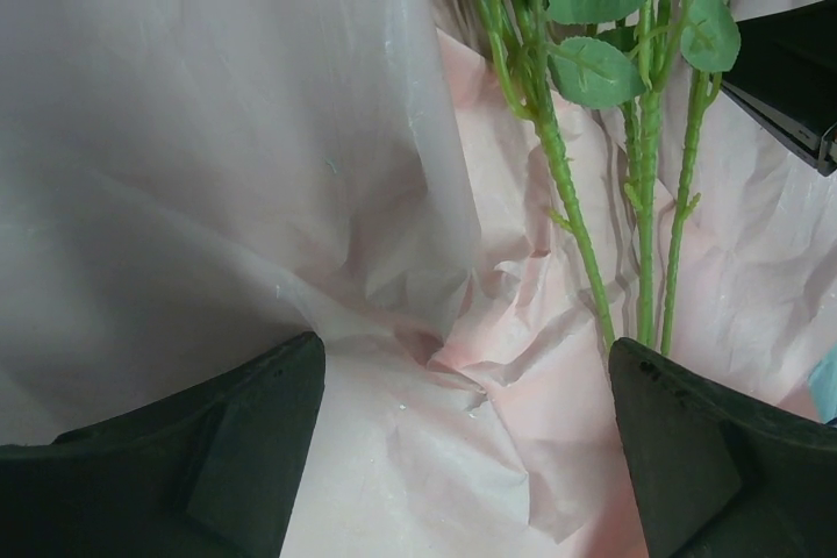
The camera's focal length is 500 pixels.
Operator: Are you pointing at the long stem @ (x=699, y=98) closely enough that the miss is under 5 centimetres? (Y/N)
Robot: N
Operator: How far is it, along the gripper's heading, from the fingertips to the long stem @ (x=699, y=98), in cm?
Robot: 13.0
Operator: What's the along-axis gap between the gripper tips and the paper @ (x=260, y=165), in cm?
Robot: 2.0
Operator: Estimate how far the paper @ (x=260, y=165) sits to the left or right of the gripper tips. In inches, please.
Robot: 2.0 left
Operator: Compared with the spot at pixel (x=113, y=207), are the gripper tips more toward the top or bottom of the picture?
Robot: bottom
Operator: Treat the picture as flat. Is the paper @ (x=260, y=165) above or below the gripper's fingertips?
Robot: above
